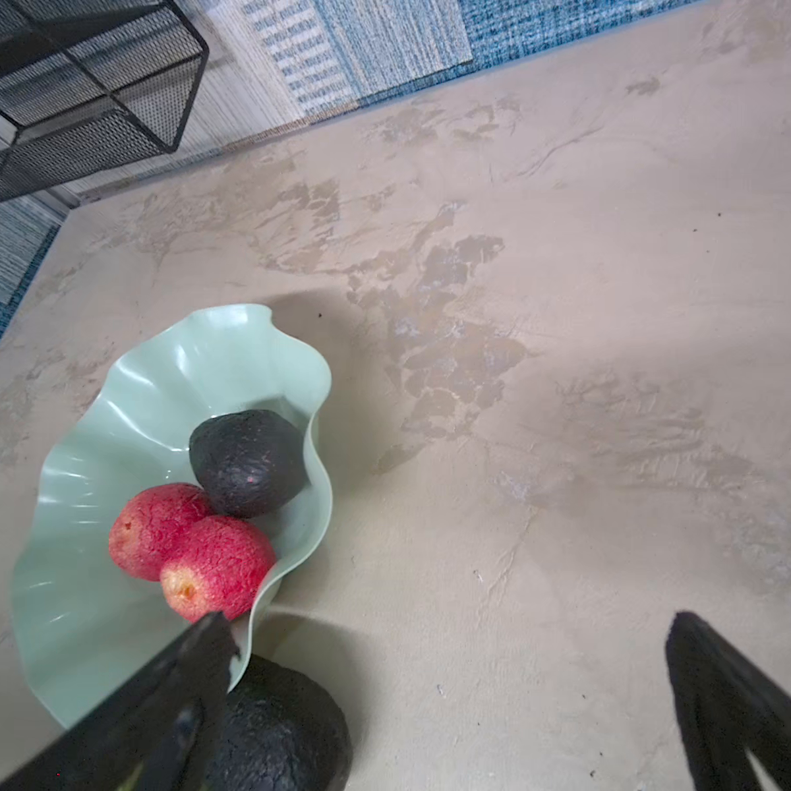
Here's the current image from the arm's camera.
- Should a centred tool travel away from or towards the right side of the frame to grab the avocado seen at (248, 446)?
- away from
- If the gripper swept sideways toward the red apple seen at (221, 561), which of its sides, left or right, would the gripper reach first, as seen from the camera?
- right
